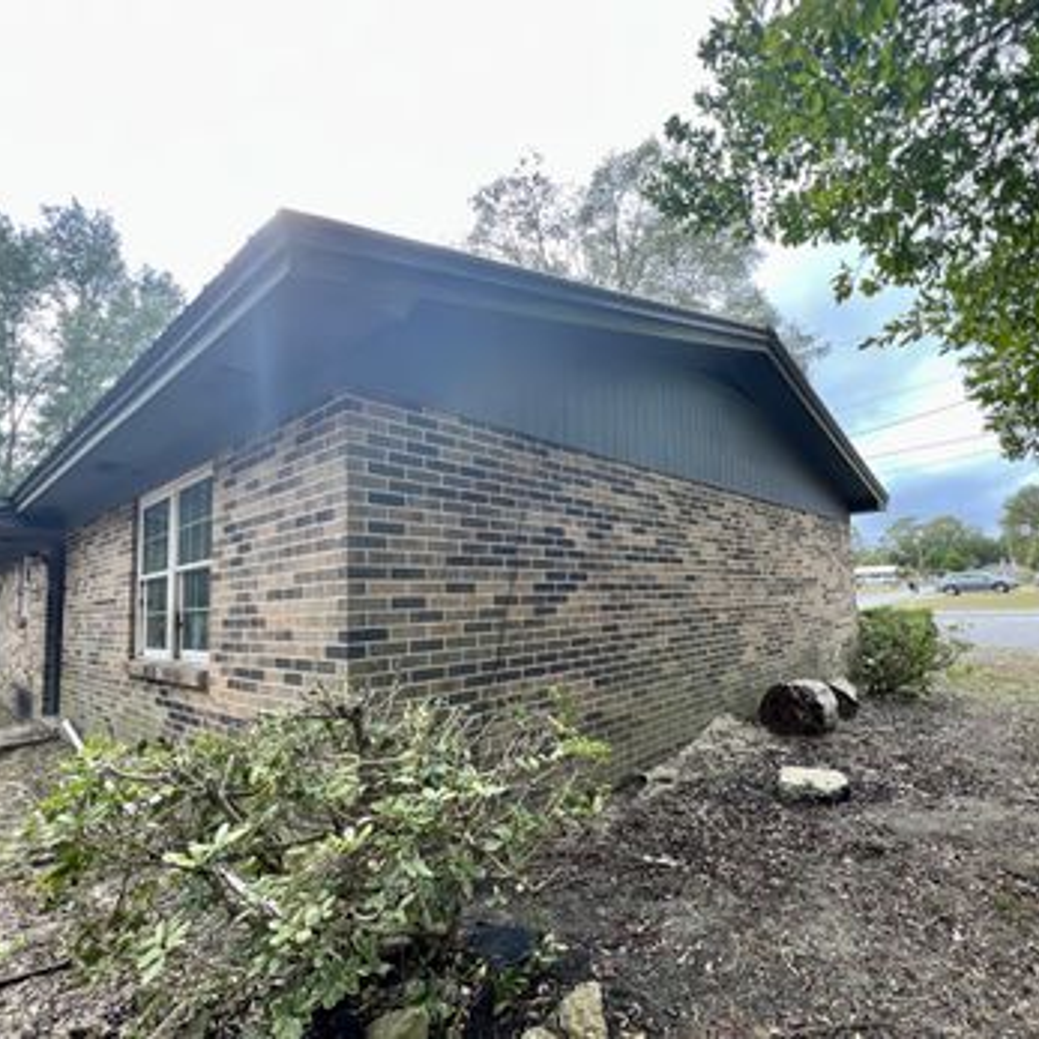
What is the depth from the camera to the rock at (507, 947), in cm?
259.2
